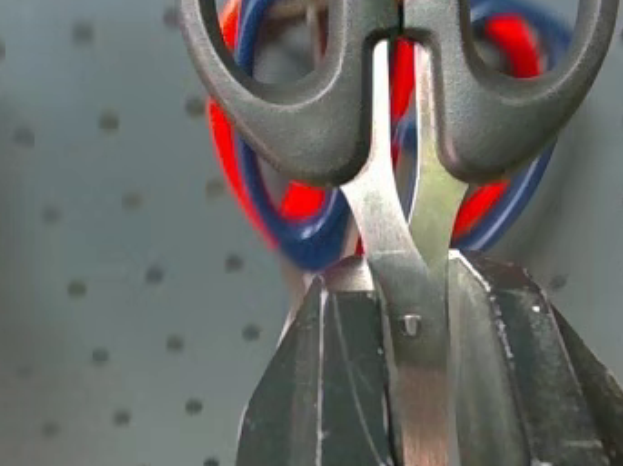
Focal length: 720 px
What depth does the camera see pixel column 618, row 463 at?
64 mm.
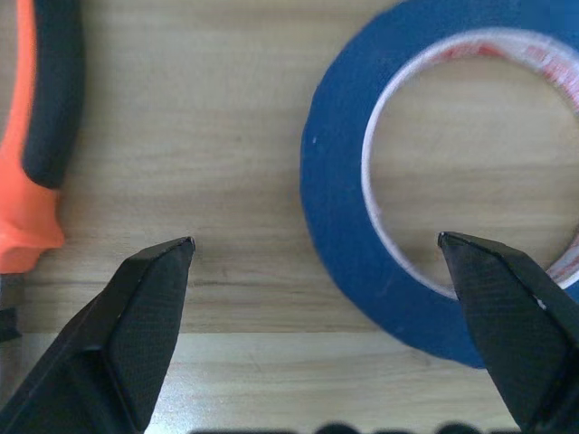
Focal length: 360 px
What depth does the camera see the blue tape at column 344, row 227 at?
105 mm.
